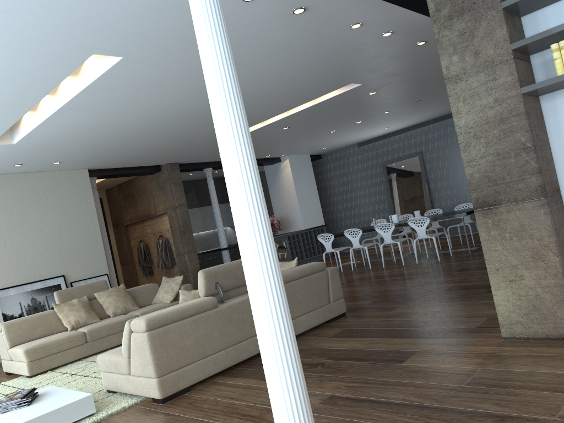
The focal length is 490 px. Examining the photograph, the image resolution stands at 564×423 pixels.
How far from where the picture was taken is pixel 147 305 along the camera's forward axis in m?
7.69

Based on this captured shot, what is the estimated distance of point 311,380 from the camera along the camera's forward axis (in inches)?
146

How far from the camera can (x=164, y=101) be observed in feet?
19.8

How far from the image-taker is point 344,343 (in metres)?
4.54

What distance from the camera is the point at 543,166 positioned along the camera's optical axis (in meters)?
3.47

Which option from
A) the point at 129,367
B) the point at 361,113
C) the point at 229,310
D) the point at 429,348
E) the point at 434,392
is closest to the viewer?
the point at 434,392

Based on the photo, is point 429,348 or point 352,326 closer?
point 429,348

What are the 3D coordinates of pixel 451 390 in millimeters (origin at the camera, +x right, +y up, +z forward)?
(1033, -1090, 2979)

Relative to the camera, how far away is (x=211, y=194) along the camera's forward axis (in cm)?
1176

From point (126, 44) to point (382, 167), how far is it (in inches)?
398

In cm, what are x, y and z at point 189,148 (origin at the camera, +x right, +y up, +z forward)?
(-178, 121, 942)

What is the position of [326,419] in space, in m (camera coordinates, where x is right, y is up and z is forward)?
(0.27, -1.25, 2.94)

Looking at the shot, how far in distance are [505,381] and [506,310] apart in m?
0.83

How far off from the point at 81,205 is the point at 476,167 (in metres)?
7.39

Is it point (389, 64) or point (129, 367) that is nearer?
point (129, 367)

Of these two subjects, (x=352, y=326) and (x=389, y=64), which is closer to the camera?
(x=352, y=326)

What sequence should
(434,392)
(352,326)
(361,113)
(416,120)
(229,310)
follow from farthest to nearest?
(416,120) → (361,113) → (352,326) → (229,310) → (434,392)

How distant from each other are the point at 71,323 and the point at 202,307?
3.31 m

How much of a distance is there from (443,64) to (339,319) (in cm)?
306

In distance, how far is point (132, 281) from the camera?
12.1 meters

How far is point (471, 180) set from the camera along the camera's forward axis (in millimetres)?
3700

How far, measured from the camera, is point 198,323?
423cm

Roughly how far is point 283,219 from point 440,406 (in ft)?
36.0
